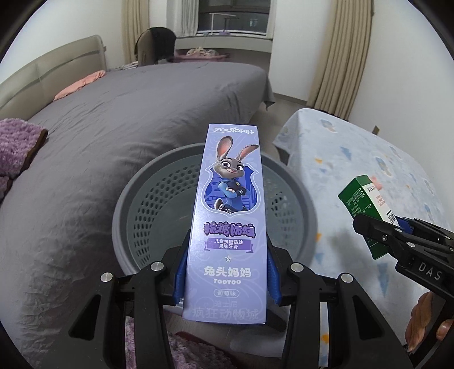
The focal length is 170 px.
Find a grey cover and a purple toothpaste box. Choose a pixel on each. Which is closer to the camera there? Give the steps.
Grey cover: pixel (113, 127), depth: about 31.7 cm
Purple toothpaste box: pixel (229, 215), depth: about 10.1 cm
Compare the depths: 10.1 < 31.7
Closer to the camera: purple toothpaste box
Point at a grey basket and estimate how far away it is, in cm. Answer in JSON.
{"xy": [136, 215], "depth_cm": 23.1}
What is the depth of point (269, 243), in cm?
9.7
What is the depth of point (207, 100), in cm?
47.3
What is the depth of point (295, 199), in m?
0.23
